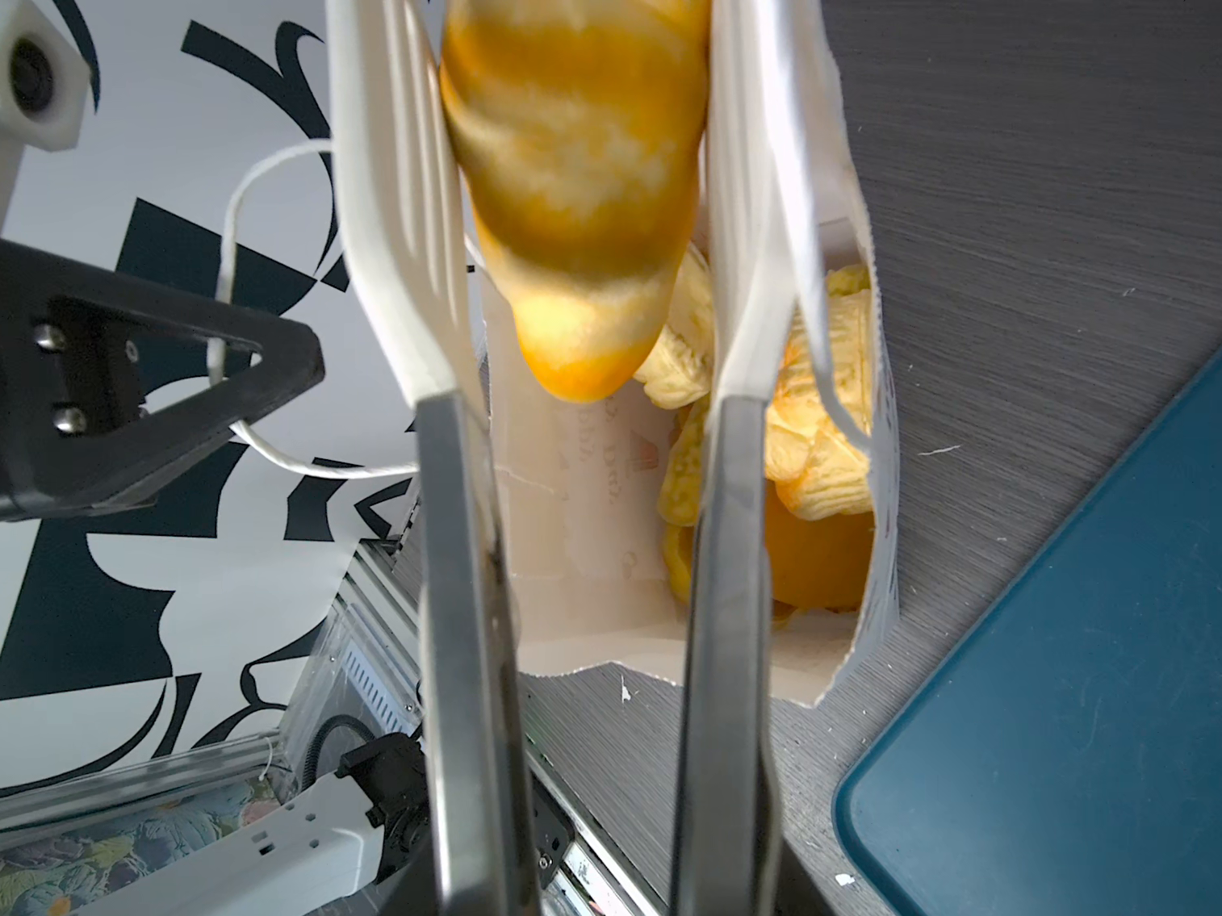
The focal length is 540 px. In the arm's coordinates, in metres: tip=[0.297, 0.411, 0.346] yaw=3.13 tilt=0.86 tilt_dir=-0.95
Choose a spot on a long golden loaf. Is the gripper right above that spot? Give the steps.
Long golden loaf: at (579, 211)
Where the gripper would land: (877, 652)
Gap right in the picture ~ 0.000 m
Gap up in the picture ~ 0.104 m
Picture right, in the arm's axes = (cos(yaw), sin(yaw)) = (cos(3.13), sin(3.13)) = (-1.000, 0.012)
Picture up, in the arm's axes = (-sin(yaw), cos(yaw)) = (-0.012, -1.000)
Move = gap right * picture right + gap up * picture up = 0.000 * (-1.000, 0.012) + 0.104 * (-0.012, -1.000) = (-0.001, -0.104) m
Goal = tip + move = (0.297, 0.411) + (-0.001, -0.104) = (0.296, 0.307) m
Distance to move = sqrt((-0.001)**2 + (-0.104)**2) = 0.104 m
Lined up (within 0.02 m)? 0.104 >= 0.02, so no
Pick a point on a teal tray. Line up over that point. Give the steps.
Teal tray: at (1208, 671)
Where the gripper would land: (877, 652)
Gap right in the picture ~ 0.151 m
Gap up in the picture ~ -0.002 m
Picture right, in the arm's axes = (cos(yaw), sin(yaw)) = (cos(3.13), sin(3.13)) = (-1.000, 0.012)
Picture up, in the arm's axes = (-sin(yaw), cos(yaw)) = (-0.012, -1.000)
Move = gap right * picture right + gap up * picture up = 0.151 * (-1.000, 0.012) + (-0.002) * (-0.012, -1.000) = (-0.151, 0.004) m
Goal = tip + move = (0.297, 0.411) + (-0.151, 0.004) = (0.146, 0.415) m
Distance to move = sqrt((-0.151)**2 + 0.004**2) = 0.151 m
Lined up before moving (within 0.02 m)? 0.151 >= 0.02, so no
